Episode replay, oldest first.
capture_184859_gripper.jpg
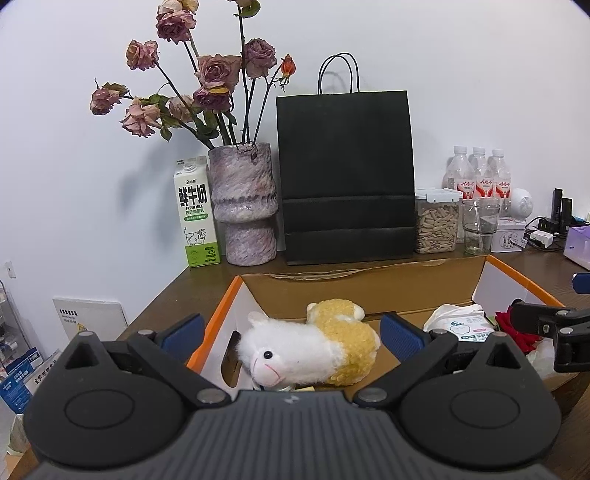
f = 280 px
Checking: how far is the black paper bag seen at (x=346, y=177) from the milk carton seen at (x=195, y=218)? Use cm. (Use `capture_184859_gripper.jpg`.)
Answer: 31.7 cm
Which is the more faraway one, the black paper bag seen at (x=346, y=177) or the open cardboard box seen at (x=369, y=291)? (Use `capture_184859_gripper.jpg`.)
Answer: the black paper bag
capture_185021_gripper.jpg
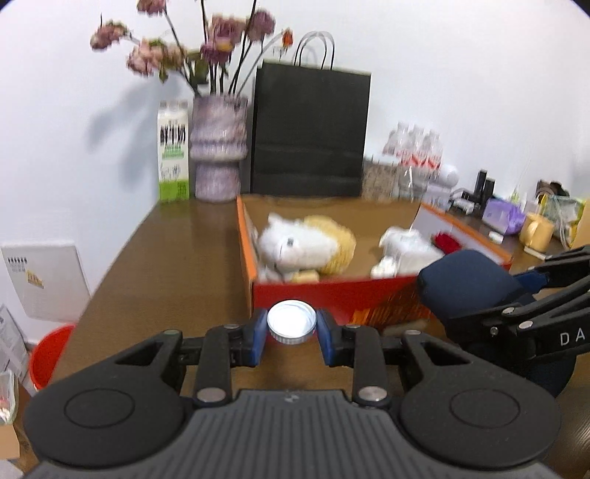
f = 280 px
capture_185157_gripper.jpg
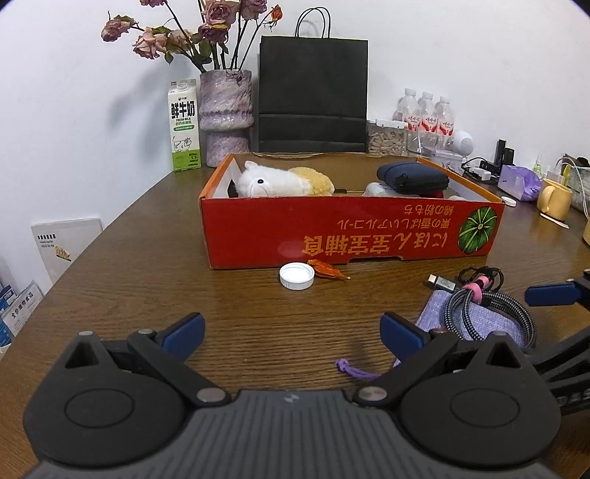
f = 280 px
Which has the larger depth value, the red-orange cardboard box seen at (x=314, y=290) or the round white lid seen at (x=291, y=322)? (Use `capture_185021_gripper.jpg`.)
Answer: the red-orange cardboard box
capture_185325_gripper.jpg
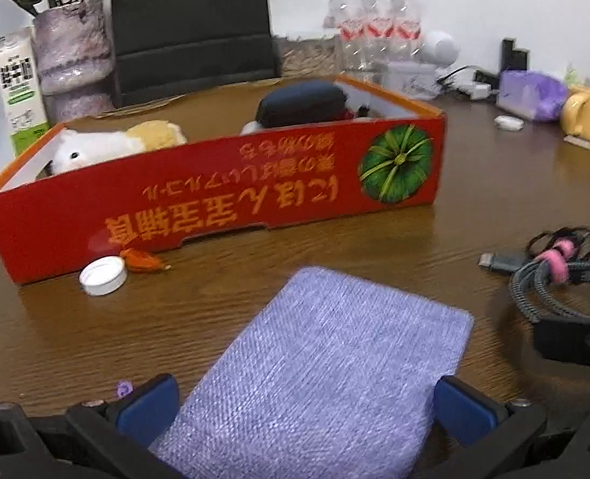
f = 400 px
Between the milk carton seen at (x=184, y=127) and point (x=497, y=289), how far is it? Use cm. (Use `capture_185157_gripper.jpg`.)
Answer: 68.5 cm
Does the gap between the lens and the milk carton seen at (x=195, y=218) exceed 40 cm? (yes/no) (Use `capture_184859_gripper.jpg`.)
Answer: yes
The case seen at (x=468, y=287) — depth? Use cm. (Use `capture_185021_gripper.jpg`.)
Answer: 16.1 cm
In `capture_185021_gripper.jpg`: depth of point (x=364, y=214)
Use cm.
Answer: 45.5 cm
